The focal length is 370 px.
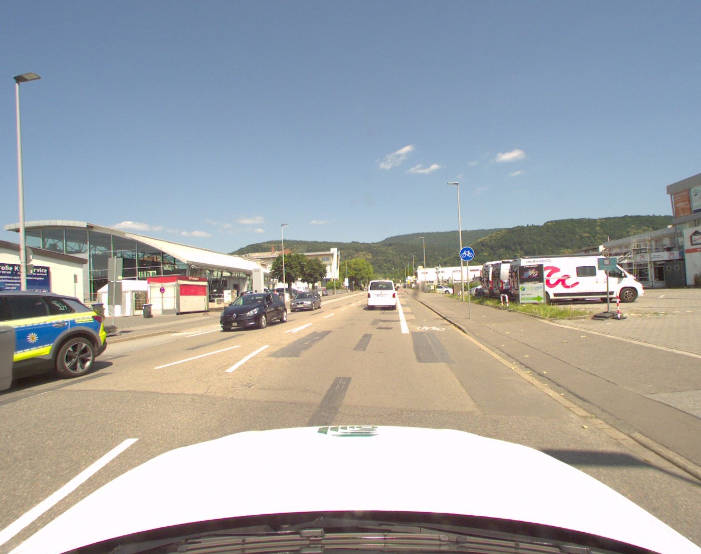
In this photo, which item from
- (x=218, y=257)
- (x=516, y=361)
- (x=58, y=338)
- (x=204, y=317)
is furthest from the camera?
(x=218, y=257)

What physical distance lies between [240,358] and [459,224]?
23.8 meters

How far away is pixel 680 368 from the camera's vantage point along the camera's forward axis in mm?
5872

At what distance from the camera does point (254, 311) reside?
14601mm

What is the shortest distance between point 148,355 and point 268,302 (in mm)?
7223

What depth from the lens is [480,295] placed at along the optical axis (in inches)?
1074

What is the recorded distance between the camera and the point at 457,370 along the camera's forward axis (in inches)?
274

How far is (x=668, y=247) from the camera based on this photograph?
40233 mm

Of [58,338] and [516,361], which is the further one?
[516,361]

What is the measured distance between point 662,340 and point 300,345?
8.28 metres

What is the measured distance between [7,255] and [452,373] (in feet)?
102

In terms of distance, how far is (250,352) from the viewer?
9049mm

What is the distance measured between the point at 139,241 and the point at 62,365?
121ft

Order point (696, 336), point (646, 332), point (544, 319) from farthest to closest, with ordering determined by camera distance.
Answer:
point (544, 319) → point (646, 332) → point (696, 336)

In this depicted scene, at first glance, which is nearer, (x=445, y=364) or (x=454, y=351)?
(x=445, y=364)

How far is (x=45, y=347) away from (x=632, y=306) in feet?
63.0

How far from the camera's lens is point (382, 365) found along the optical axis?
7.37 metres

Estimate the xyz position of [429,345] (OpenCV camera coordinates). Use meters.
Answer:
(2.09, 1.81, 9.84)

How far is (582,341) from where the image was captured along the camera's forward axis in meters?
8.69

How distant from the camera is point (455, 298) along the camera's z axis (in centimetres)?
3281

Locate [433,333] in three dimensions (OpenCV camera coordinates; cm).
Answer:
(272, 187, 1226)

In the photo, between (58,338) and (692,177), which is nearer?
(58,338)

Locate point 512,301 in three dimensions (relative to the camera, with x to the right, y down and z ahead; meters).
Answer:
(8.22, 1.25, 18.92)
